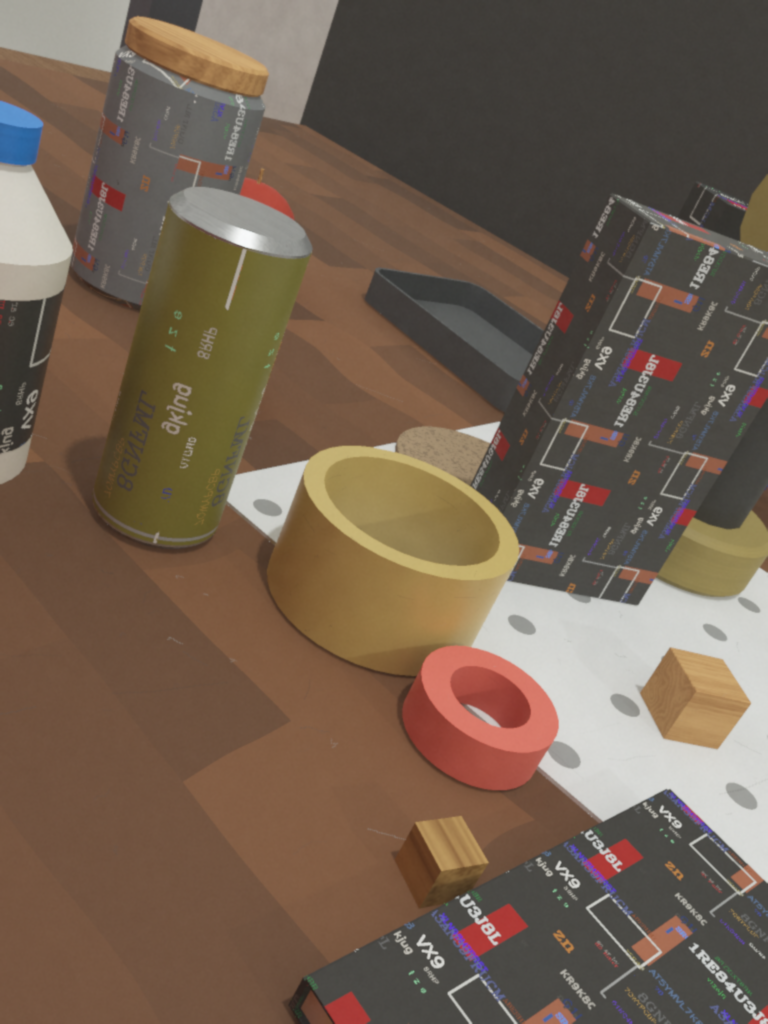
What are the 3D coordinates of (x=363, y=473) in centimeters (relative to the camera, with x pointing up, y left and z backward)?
(1.7, 0.9, -41.8)

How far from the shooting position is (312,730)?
0.332 meters

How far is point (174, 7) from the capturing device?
2.718m

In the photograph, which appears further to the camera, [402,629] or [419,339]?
[419,339]

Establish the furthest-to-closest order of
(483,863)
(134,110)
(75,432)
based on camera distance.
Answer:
1. (134,110)
2. (75,432)
3. (483,863)

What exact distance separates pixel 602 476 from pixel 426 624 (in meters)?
0.131

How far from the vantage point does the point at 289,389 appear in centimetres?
57.0

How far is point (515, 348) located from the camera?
31.43 inches

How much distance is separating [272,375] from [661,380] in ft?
0.809

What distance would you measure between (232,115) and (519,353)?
0.333 m

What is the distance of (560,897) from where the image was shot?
28.9cm

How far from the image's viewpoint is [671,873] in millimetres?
316

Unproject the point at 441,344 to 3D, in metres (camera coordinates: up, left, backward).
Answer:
(0.123, -0.042, -0.706)

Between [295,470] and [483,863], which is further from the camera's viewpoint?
[295,470]

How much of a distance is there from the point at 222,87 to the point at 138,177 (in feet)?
0.224

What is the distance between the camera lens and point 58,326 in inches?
20.76

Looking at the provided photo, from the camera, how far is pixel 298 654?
0.365 meters
